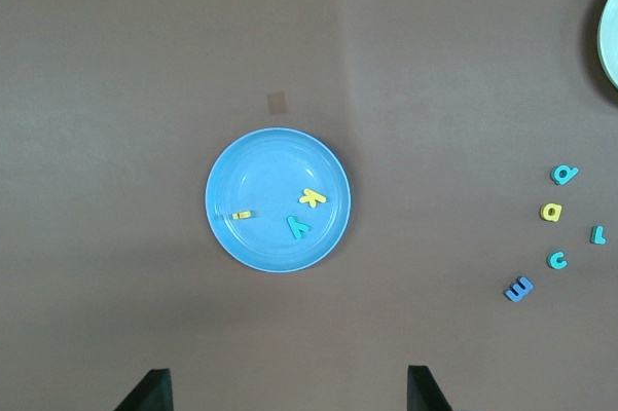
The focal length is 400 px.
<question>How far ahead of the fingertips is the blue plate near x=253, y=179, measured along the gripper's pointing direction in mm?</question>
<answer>399 millimeters</answer>
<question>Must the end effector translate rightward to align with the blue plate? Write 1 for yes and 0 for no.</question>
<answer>0</answer>
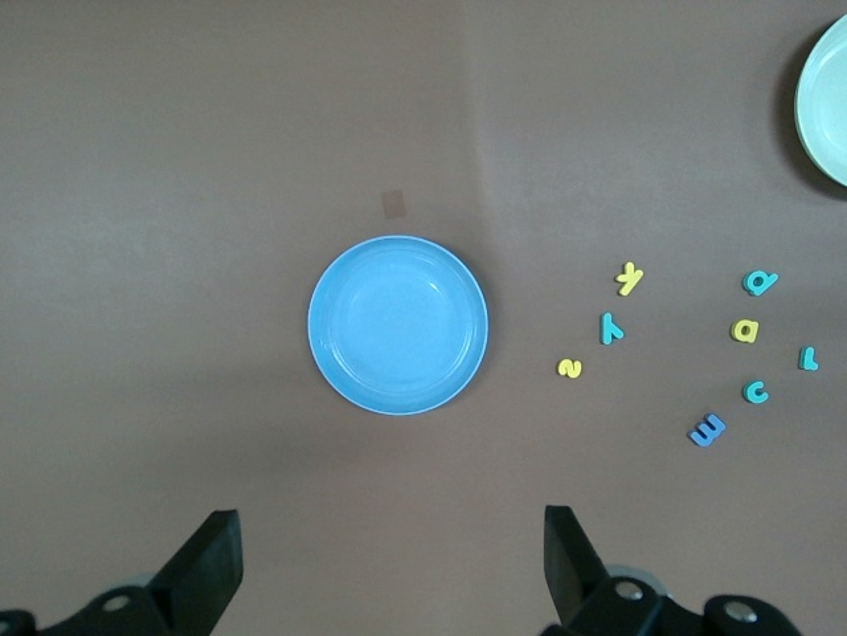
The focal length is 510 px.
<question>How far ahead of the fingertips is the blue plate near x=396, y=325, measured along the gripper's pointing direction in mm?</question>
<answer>418 millimeters</answer>
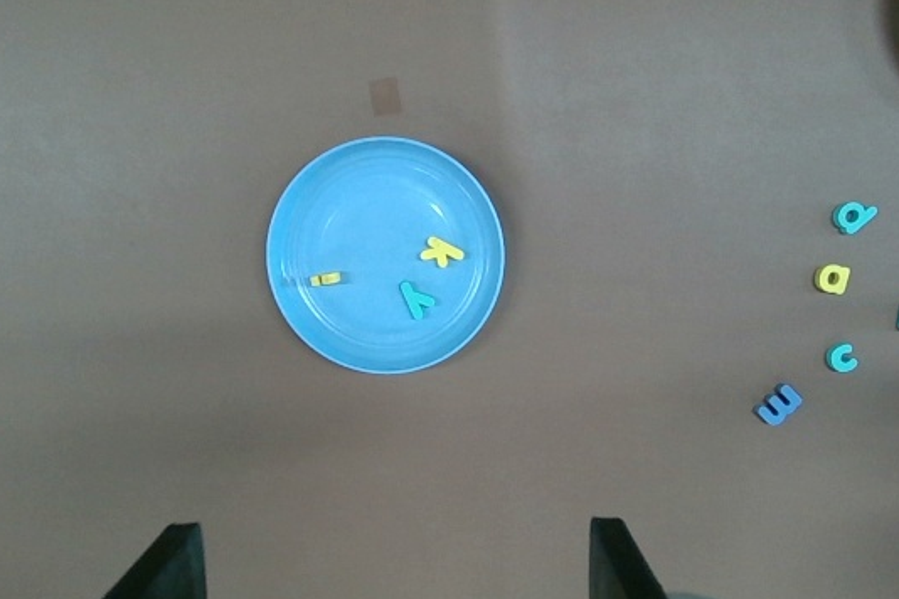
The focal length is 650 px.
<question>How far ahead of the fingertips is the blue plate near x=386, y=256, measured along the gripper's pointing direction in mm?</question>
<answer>401 millimeters</answer>
